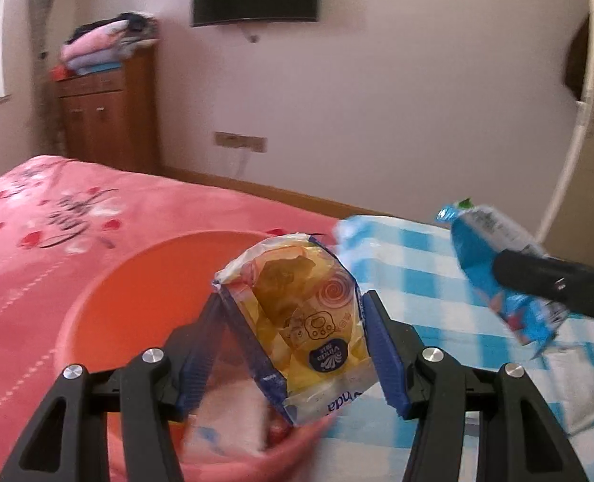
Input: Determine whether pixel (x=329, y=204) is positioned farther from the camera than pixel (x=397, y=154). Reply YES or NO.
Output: YES
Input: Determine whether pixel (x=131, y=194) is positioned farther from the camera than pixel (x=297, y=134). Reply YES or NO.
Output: NO
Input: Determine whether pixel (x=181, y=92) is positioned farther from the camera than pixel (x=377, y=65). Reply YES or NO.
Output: YES
